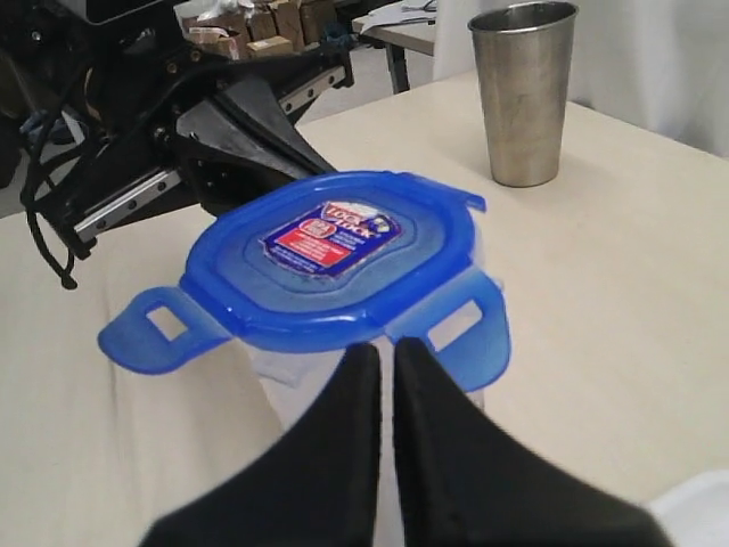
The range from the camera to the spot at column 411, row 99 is 782mm.
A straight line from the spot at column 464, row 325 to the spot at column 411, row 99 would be 670mm long.
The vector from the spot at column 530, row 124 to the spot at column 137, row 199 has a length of 361mm.
